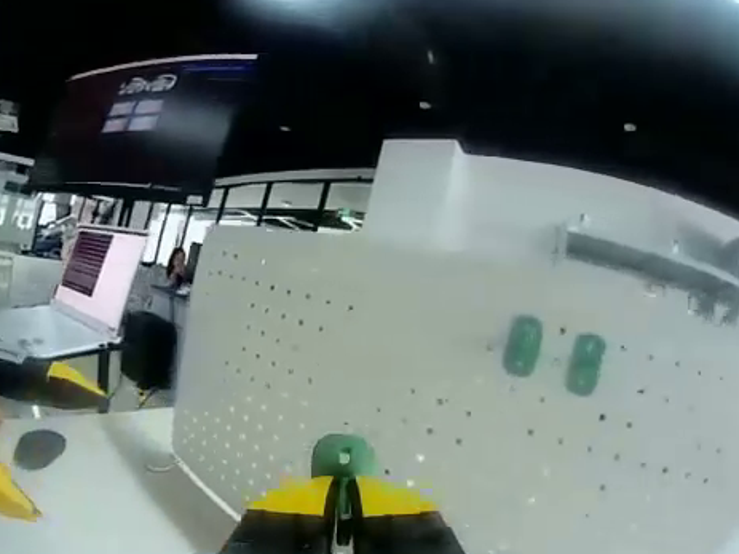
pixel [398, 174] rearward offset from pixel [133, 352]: 82.9 cm.
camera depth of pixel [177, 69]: 56.1 cm.
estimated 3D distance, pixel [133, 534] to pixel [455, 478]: 35.8 cm.
